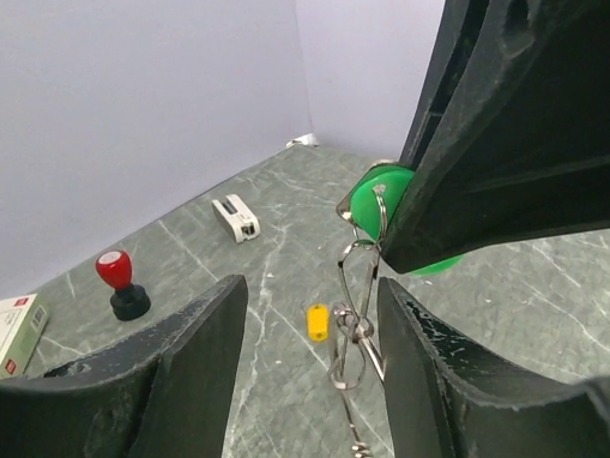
depth of the surface at (x=541, y=271)
In inches, please. Tell me briefly.
Answer:
Maybe 19.8 inches.
How far away from the viewer does the surface at (x=578, y=142) sit in inches? Answer in a sentence.
Answer:
That's 3.7 inches.
If I'm looking through this camera, how far away is the surface at (x=496, y=278) in inches? Tell me briefly.
Answer:
Depth: 19.8 inches.
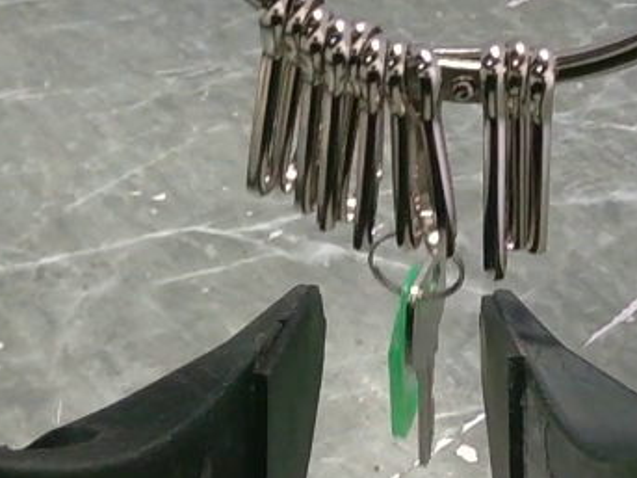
depth of the surface at (x=233, y=185)
In inches, please. Tell me briefly.
Answer:
Maybe 15.6 inches.
How far away from the viewer does the surface at (x=457, y=350) sit in inches? Answer in a sentence.
Answer:
That's 12.6 inches.
If I'm looking through this camera, how far away is the surface at (x=467, y=292) in inches? Tell me briefly.
Answer:
Depth: 13.4 inches.
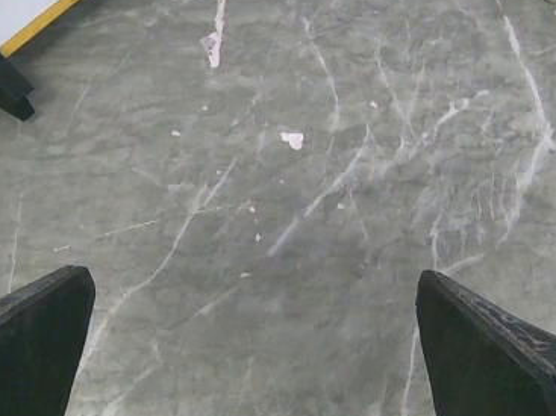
depth of the surface at (x=468, y=377)
In inches, please. Tell me briefly.
Answer:
Maybe 4.2 inches.
How far away from the viewer does the surface at (x=203, y=68) sit in inches? Answer in a sentence.
Answer:
That's 13.4 inches.
If I'm looking through this camera, how far away is the surface at (x=221, y=76) in inches? Tell me briefly.
Answer:
Depth: 13.3 inches.
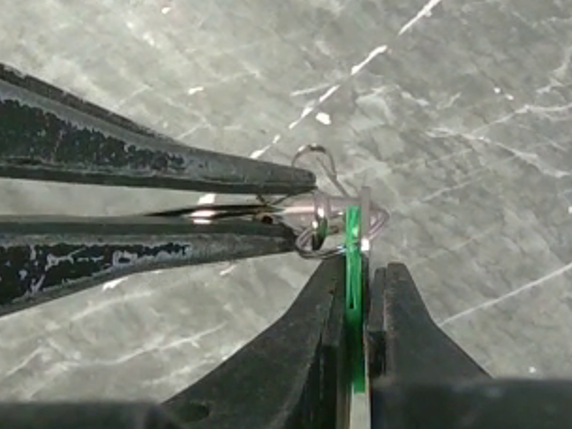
depth of the surface at (x=371, y=190)
In inches, please. Tell me briefly.
Answer:
Maybe 17.2 inches.
How far away from the viewer does the surface at (x=571, y=10) sit in inches? Answer in a sentence.
Answer:
That's 19.3 inches.
If I'm looking through this camera, how far away is the surface at (x=324, y=25) in inches? Tell me briefly.
Answer:
Depth: 17.3 inches.
